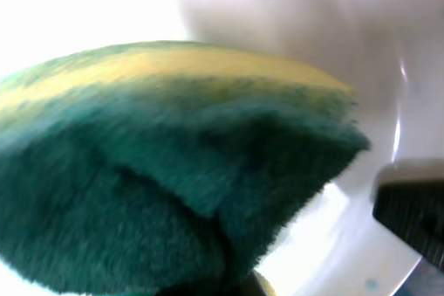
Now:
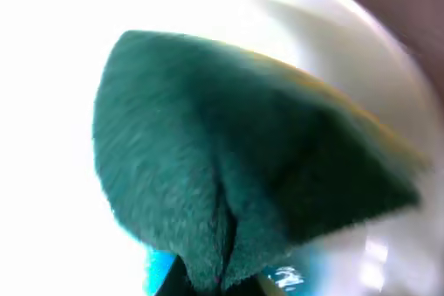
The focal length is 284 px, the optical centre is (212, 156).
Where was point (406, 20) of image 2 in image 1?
out of view
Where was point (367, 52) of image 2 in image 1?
out of view
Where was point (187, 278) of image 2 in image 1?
on the gripper
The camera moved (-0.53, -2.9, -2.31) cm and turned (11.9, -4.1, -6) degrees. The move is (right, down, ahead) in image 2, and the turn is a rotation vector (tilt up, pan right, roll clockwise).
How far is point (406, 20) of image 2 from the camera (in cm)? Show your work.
In image 1: out of view, so can't triangulate
Depth ≈ 9.3 cm
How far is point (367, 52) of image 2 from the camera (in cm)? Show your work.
In image 1: out of view, so can't triangulate
Depth ≈ 9.3 cm
